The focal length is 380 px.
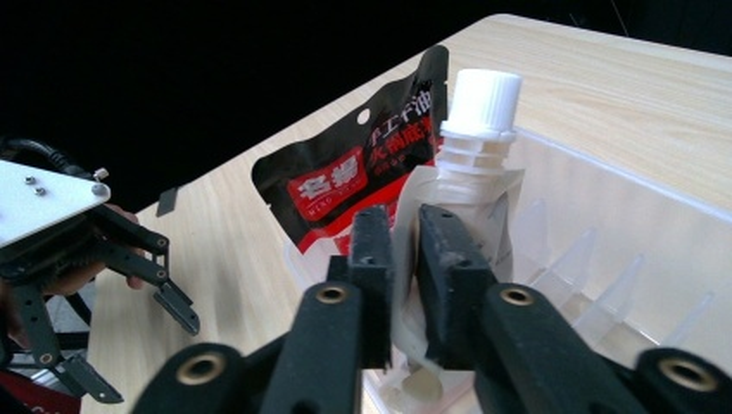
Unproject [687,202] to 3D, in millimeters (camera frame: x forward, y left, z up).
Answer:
(146, -126, 2)

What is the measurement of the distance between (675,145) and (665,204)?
171mm

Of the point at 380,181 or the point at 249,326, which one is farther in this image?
the point at 249,326

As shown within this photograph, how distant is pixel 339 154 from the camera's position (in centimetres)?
17.9

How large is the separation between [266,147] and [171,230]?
145 millimetres

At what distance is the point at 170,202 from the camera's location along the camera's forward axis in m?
0.45

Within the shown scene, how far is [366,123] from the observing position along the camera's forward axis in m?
0.18

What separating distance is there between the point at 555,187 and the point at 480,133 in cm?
11.5

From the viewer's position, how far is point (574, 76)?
373mm

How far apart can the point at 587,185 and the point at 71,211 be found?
26.7 cm

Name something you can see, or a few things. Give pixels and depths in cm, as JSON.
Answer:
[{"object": "bin", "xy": [605, 207], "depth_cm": 17.8}, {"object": "pale spout pouch", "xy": [470, 181], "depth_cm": 11.5}]

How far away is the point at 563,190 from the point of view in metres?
0.19

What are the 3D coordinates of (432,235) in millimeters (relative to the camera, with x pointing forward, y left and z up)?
(90, -16, -7)

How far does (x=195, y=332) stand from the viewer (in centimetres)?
25.4

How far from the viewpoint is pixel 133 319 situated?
32.8 cm

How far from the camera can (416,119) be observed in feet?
0.67

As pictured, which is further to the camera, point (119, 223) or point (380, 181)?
point (119, 223)

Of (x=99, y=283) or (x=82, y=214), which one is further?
(x=99, y=283)
